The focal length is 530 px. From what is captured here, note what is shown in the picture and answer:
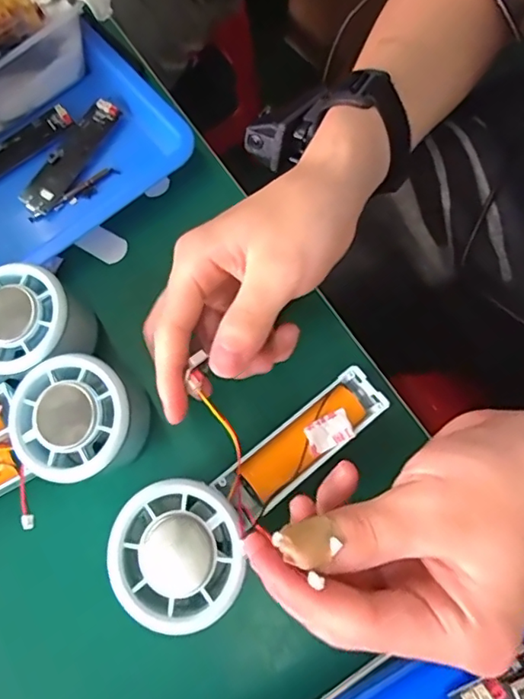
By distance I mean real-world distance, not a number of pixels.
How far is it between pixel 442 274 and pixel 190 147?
0.651 feet

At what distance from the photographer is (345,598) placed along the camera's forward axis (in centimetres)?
20.0

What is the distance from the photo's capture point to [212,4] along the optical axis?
62.3 centimetres

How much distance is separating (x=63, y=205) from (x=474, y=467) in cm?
27.2

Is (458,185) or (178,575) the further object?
(458,185)

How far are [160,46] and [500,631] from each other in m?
0.662

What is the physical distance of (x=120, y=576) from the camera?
0.228m

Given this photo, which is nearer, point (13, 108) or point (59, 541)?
point (13, 108)

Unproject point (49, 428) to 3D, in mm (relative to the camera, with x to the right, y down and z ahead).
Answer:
(-99, 35, 239)

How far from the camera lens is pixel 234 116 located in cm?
100.5

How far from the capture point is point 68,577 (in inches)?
14.12

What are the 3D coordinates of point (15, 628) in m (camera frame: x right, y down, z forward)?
(-0.156, 0.171, 0.336)

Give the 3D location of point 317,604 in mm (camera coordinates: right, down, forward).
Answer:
(16, 85, 199)

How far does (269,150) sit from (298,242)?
0.372 ft

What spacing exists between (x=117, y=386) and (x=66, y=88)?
23.7 centimetres

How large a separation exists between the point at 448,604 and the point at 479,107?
1.118ft

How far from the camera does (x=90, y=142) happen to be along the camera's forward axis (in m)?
0.331

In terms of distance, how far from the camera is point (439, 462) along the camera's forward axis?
219 millimetres

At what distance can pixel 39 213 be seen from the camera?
1.050 ft

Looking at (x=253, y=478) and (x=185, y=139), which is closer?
(x=253, y=478)

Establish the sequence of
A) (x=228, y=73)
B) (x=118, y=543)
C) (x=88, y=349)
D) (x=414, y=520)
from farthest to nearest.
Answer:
(x=228, y=73), (x=88, y=349), (x=118, y=543), (x=414, y=520)

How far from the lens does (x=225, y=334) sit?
0.789 feet

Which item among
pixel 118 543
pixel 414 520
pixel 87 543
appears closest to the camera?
pixel 414 520
